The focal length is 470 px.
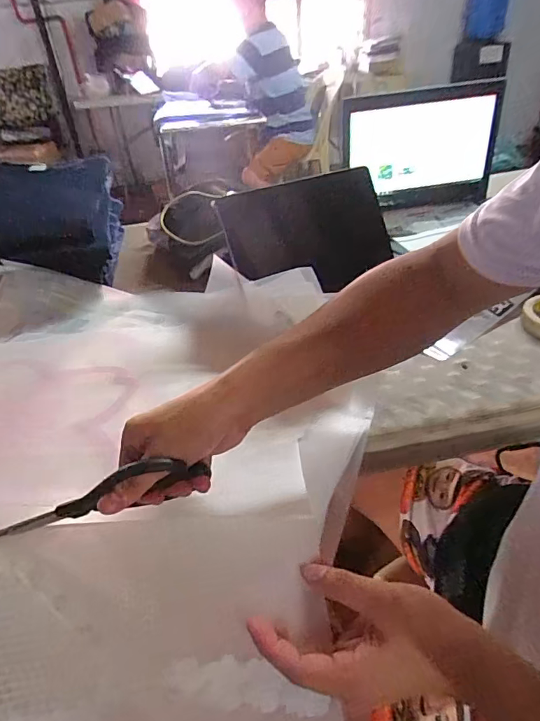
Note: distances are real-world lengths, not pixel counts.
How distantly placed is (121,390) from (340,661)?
36.3 centimetres

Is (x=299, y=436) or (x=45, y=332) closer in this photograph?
(x=299, y=436)

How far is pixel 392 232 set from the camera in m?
0.941

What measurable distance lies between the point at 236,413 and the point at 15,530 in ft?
0.645

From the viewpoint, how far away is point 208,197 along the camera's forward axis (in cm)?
84.3

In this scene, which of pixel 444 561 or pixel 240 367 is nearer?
pixel 240 367

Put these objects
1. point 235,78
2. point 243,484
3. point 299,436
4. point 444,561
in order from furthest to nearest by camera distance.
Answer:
point 235,78, point 444,561, point 299,436, point 243,484

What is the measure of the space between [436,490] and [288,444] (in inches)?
11.91

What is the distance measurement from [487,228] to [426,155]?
71.1 cm

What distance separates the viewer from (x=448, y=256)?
0.385 meters

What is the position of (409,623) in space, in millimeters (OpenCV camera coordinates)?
(84, 159, 285)

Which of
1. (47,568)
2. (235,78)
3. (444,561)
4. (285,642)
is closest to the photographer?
(285,642)

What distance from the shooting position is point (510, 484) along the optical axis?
2.036 ft

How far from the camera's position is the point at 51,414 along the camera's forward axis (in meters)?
0.503

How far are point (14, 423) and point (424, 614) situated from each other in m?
0.427

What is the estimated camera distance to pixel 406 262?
394 mm

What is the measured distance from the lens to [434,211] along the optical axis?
973 millimetres

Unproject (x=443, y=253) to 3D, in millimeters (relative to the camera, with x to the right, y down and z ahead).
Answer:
(143, -88, 386)

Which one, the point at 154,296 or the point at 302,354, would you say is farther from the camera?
the point at 154,296

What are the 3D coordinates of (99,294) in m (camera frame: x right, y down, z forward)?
(-0.265, -0.103, 0.733)

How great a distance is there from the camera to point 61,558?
35.8cm

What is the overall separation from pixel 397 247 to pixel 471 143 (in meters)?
0.362

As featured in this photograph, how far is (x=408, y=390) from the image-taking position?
54.8cm
